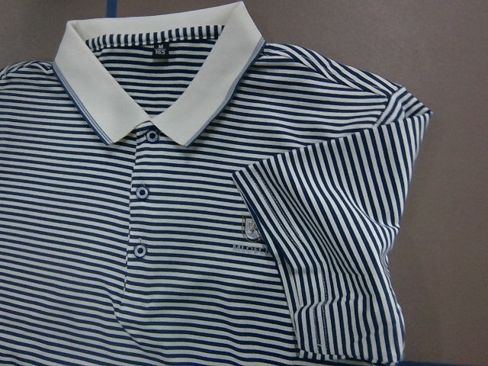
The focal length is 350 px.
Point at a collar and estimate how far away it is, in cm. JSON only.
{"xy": [112, 113], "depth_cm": 30.8}
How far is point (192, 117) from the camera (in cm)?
29.7
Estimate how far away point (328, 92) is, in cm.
28.9
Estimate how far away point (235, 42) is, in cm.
29.7
